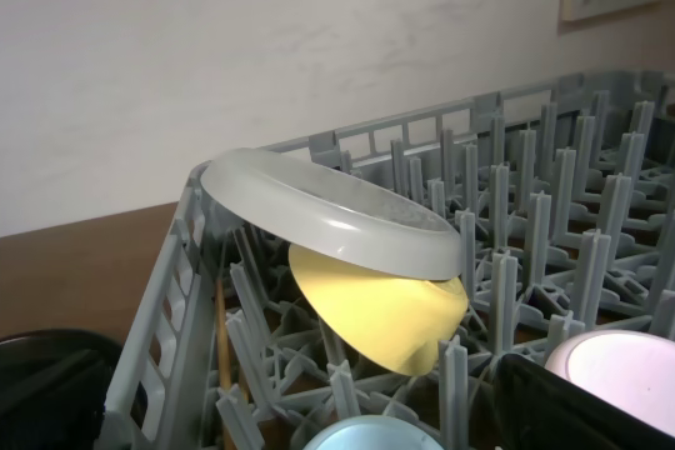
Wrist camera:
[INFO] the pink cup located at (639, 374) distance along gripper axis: 34 mm
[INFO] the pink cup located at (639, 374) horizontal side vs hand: right
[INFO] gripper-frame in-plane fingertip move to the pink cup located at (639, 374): 118 mm to the right; 34 mm down
